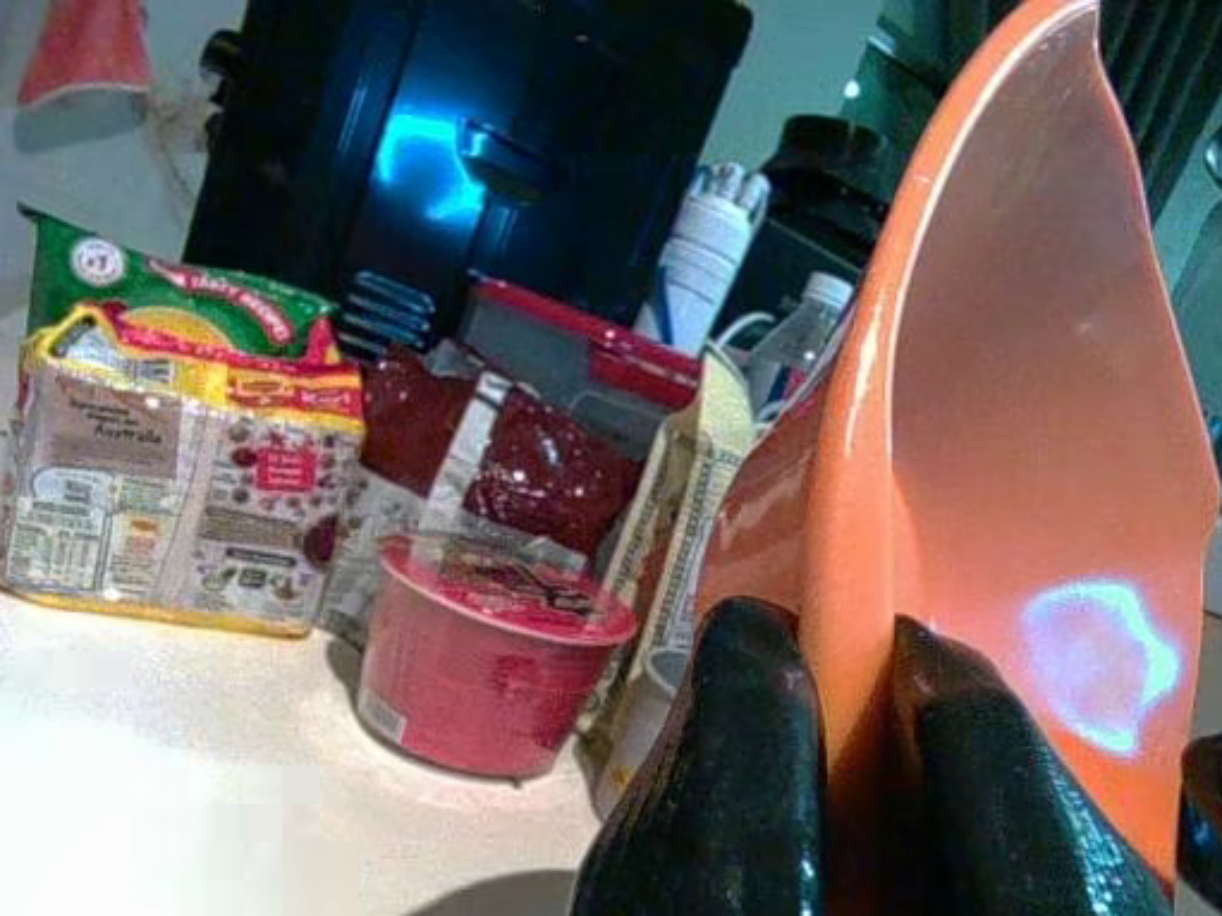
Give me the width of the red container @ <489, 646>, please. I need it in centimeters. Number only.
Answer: 10.4
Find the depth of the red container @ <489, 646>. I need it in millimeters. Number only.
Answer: 429
